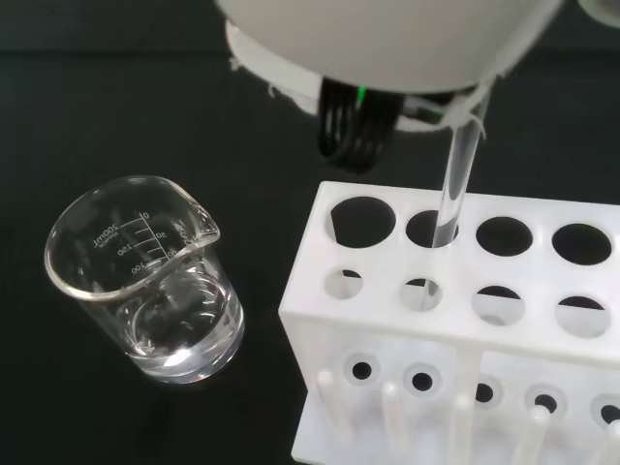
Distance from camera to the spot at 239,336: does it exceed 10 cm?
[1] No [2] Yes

2

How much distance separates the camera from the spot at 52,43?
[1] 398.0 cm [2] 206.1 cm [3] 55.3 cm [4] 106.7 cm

3

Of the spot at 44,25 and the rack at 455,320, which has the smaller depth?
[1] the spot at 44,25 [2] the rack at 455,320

2

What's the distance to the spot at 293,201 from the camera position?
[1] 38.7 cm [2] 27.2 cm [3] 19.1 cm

1

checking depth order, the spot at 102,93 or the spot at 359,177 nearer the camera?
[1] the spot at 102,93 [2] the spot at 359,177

2

